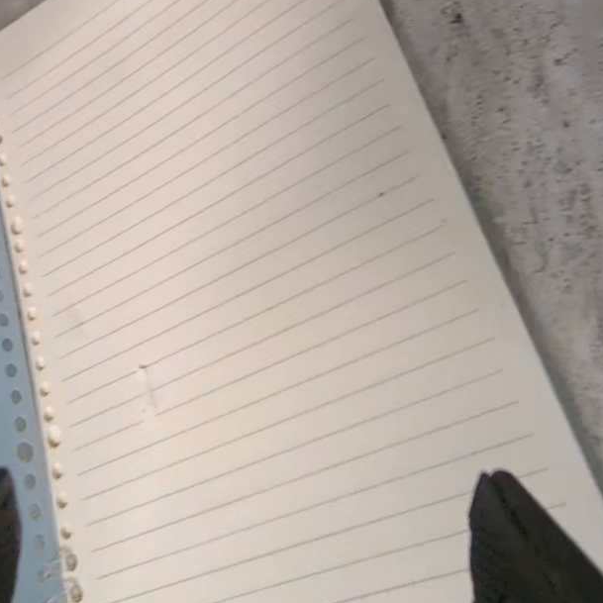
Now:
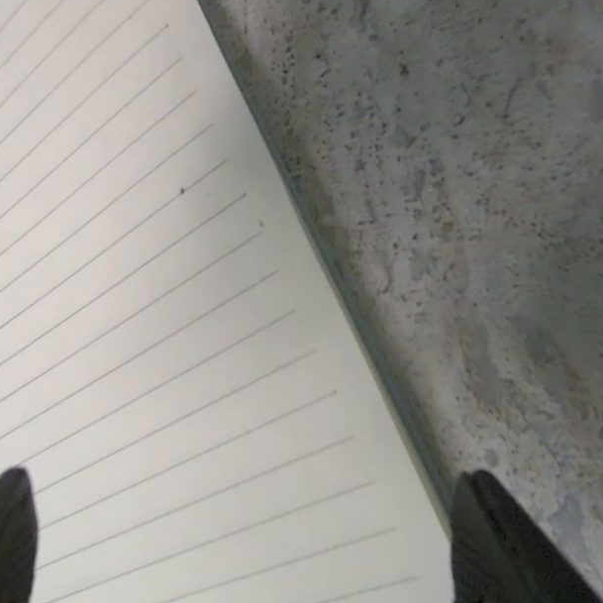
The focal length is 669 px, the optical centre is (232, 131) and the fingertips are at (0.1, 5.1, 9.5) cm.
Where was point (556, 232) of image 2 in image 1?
out of view
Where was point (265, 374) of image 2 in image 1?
[437, 325]
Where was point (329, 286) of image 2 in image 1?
[496, 266]
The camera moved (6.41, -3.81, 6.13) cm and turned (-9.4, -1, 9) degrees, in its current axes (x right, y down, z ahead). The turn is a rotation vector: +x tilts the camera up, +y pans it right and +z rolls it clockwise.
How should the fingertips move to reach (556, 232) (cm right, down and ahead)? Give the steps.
Match in image 1: out of view, so can't triangulate
Estimated depth: about 11.5 cm
Right of the camera = (x - centre x) * depth / focal length = (556 - 232) * 11.5 / 669 = 5.6 cm
Down from the camera = (y - centre y) * depth / focal length = (232 - 131) * 11.5 / 669 = 1.7 cm
From the fingertips = (right, down, depth) - fingertips = (5.6, 1.7, 11.5) - (0.1, 5.1, 9.5) = (5.5, -3.4, 2.0) cm
Between the fingers? no
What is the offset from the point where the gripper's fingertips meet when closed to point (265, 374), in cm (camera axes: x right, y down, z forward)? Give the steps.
Match in image 1: (437, 325)
Lens distortion: small
Corrected for the turn = (437, 325) rotated by (9.4, 1, -9) degrees = (462, 178)
Shift in x = 462 - 265 = 197 px
Pixels from centre = 462 - 232 = 230 px
Depth = (focal length * move right - pixels from centre * move ahead) / shift = (669 * 6.41 - 230 * 6.13) / 197 = (4288.29 - 1409.9) / 197 = 2878.39 / 197 = 14.6 cm
Right of the camera: about 0.7 cm
Down from the camera: about 5.0 cm
From the fingertips = (right, down, depth) - fingertips = (0.7, 5.0, 14.6) - (0.1, 5.1, 9.5) = (0.6, -0.1, 5.1) cm
Between the fingers? no
